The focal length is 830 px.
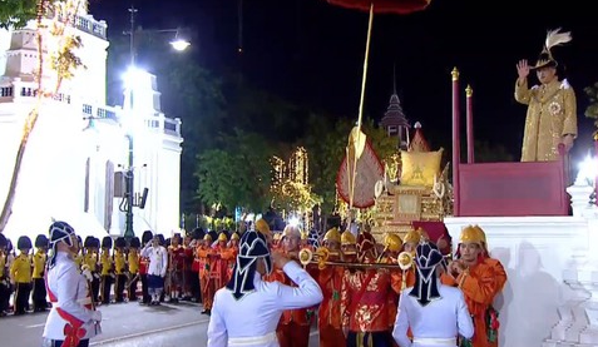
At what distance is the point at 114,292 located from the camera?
24.4 m

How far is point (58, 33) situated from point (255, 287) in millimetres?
23618

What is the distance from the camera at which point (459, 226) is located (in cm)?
916

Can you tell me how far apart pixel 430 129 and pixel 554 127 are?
48.2m

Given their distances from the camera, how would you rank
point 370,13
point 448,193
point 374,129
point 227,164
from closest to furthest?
point 370,13, point 448,193, point 227,164, point 374,129

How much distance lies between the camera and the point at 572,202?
28.6 feet

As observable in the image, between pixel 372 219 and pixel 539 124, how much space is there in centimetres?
1668

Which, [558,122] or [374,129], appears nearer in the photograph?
[558,122]

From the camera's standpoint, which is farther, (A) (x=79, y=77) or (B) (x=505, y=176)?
(A) (x=79, y=77)

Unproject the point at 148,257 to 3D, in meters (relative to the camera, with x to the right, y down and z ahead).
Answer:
(-4.31, 2.40, 23.97)

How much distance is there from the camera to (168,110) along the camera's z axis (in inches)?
1921

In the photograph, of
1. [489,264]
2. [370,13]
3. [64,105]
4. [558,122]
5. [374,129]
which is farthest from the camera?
[374,129]

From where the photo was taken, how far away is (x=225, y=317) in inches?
233

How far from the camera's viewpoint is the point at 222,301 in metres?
5.93

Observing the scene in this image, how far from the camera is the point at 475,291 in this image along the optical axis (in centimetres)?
765

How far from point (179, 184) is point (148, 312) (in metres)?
27.1

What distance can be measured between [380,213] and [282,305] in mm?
19354

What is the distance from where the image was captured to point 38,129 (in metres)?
33.8

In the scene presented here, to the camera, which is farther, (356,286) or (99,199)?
(99,199)

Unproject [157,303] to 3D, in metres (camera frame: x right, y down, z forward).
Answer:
(-3.94, 3.63, 23.32)

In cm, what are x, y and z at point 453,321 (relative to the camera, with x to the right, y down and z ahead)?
(121, 116, 651)

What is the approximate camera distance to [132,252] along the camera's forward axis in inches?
961

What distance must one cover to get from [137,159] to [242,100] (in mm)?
14577
